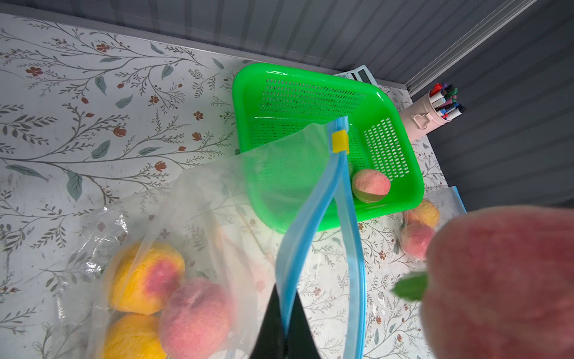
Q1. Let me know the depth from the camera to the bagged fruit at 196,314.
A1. 20.1 centimeters

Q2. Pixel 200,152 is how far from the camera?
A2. 34.0 centimeters

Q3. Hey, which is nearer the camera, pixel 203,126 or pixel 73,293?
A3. pixel 73,293

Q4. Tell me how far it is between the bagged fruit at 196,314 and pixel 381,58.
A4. 72.2 centimeters

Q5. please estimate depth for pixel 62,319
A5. 22.1 centimeters

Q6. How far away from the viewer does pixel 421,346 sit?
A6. 40.6 centimeters

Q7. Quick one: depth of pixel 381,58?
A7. 60.5 centimeters

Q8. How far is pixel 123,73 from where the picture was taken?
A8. 32.9 centimeters

